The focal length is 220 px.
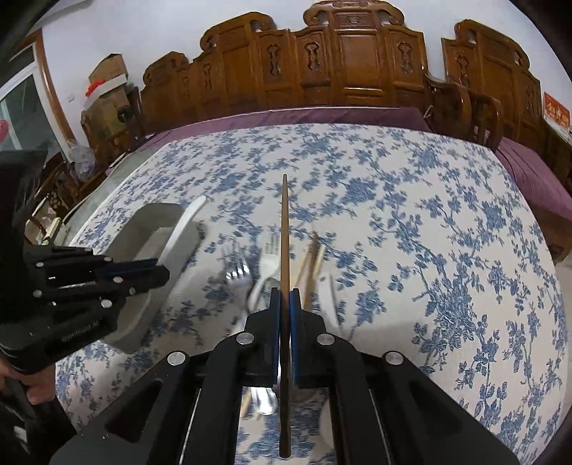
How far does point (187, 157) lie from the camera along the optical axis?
540 millimetres

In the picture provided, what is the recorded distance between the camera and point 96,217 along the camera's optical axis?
45.4 cm

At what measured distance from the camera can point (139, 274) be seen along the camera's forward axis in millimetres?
136

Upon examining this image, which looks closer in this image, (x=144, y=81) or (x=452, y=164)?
(x=452, y=164)

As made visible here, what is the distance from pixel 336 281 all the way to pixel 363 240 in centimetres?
6.2

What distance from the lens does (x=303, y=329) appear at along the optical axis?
0.087m

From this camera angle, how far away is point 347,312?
19.4 centimetres

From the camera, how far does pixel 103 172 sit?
50.74 inches

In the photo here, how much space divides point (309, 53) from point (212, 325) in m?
1.254

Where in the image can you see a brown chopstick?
[284,229]

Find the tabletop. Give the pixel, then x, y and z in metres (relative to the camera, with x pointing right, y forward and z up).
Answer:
[429,215], at (0.195, 0.250, 0.035)

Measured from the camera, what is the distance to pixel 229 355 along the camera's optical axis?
0.069 m

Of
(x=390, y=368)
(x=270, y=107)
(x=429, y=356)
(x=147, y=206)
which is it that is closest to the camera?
(x=390, y=368)

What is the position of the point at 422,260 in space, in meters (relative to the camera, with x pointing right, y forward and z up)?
(0.152, 0.210, -0.021)

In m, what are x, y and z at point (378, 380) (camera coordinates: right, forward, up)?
(0.034, 0.063, -0.050)

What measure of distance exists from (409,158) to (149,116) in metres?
1.988

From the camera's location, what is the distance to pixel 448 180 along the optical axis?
287 millimetres

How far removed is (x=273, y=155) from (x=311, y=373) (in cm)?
42.6

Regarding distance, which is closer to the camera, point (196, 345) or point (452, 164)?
point (196, 345)
